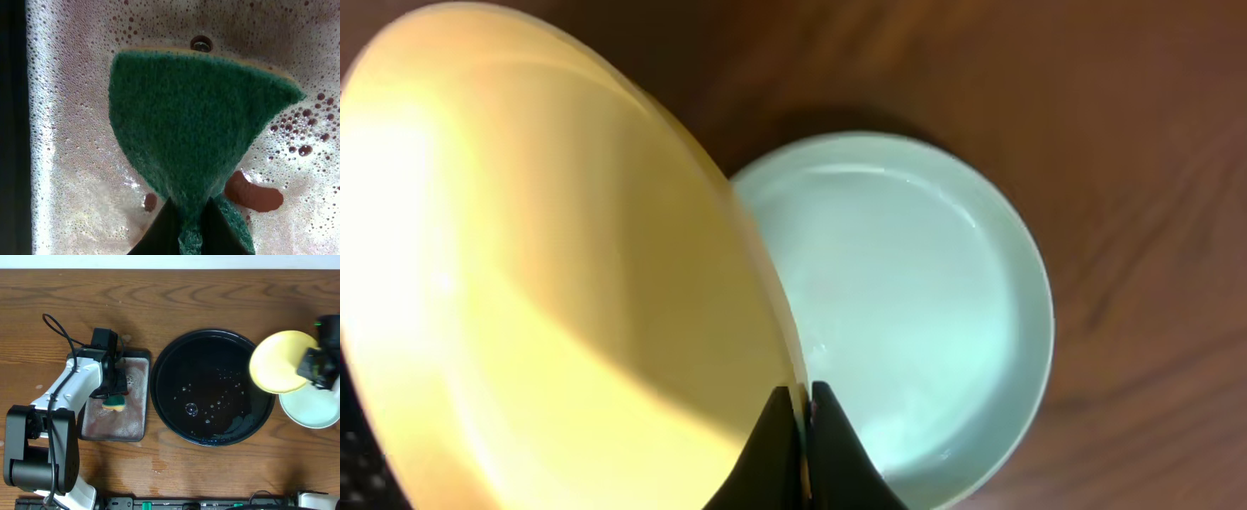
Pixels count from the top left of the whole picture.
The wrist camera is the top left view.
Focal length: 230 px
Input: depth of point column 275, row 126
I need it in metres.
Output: It's roughly 0.093 metres from the lens.
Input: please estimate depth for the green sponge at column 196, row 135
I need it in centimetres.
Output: 8.1 centimetres.
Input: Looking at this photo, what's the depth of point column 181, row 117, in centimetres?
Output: About 8.0 centimetres from the camera.
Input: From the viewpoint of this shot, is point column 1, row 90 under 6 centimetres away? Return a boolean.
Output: false
